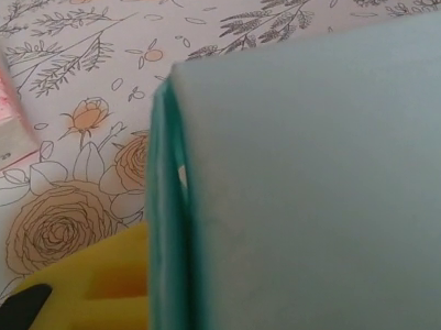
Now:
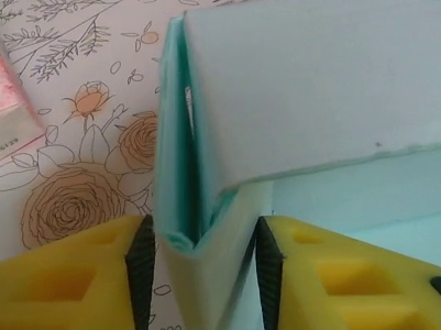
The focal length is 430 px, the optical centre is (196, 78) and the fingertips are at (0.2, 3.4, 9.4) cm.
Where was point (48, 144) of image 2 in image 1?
[42, 160]
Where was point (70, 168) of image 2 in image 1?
[63, 186]
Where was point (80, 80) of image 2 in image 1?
[80, 96]
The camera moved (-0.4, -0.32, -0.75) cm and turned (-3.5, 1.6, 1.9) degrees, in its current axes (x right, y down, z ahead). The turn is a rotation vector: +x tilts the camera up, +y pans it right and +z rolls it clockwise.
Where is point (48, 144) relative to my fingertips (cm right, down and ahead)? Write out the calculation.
Match in image 1: (42, 160)
Lens distortion: small
Corrected for the turn = (42, 160) rotated by (3.5, -1.6, -1.9) degrees = (32, 139)
Parallax in x = 32 − 48 = -16 px
Pixels from centre = 32 − 196 = -164 px
Depth = (focal length × move right − pixels from centre × move ahead) / parallax = (430 × (-0.4) − (-164) × (-0.75)) / (-16) = (-172 − 123) / (-16) = -295 / (-16) = 18.4 cm
Right of the camera = (x − centre x) × depth / focal length = (48 − 196) × 18.4 / 430 = -6.3 cm
Down from the camera = (y − centre y) × depth / focal length = (144 − 78) × 18.4 / 430 = 2.8 cm
Offset = (right, down, depth) − fingertips = (-6.3, 2.8, 18.4) − (0.2, 3.4, 9.4) = (-6.5, -0.6, 9.0) cm
Between the fingers? no
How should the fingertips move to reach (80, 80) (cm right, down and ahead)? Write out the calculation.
Match in image 1: (80, 96)
Lens distortion: small
Corrected for the turn = (80, 96) rotated by (3.5, -1.6, -1.9) degrees = (67, 74)
Parallax in x = 67 − 80 = -13 px
Pixels from centre = 67 − 196 = -129 px
Depth = (focal length × move right − pixels from centre × move ahead) / parallax = (430 × (-0.4) − (-129) × (-0.75)) / (-13) = (-172 − 96.75) / (-13) = -268.75 / (-13) = 20.7 cm
Right of the camera = (x − centre x) × depth / focal length = (80 − 196) × 20.7 / 430 = -5.6 cm
Down from the camera = (y − centre y) × depth / focal length = (80 − 78) × 20.7 / 430 = 0.1 cm
Offset = (right, down, depth) − fingertips = (-5.6, 0.1, 20.7) − (0.2, 3.4, 9.4) = (-5.8, -3.3, 11.3) cm
Between the fingers? no
